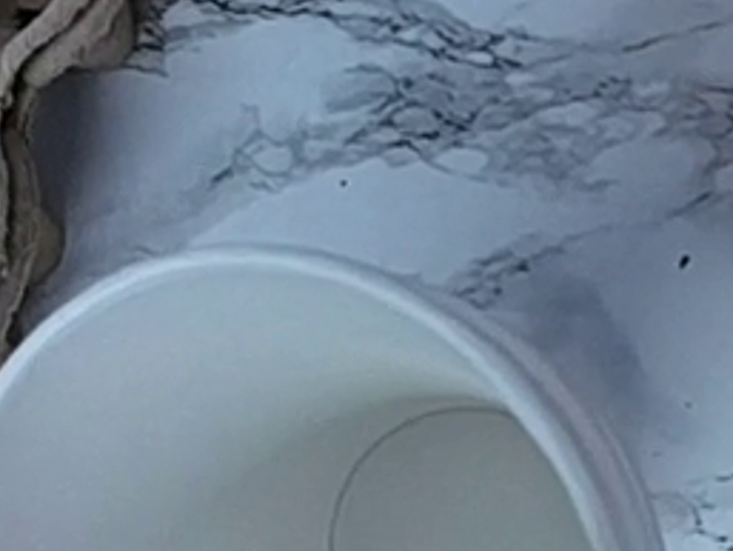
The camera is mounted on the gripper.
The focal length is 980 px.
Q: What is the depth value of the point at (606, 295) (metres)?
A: 0.236 m
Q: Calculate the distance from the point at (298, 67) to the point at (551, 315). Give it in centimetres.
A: 10.2 cm
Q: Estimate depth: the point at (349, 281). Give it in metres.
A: 0.106 m
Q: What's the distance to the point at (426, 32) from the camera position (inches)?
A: 10.4 in
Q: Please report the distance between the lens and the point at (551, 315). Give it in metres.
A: 0.240 m
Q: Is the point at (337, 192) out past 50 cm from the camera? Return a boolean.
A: false
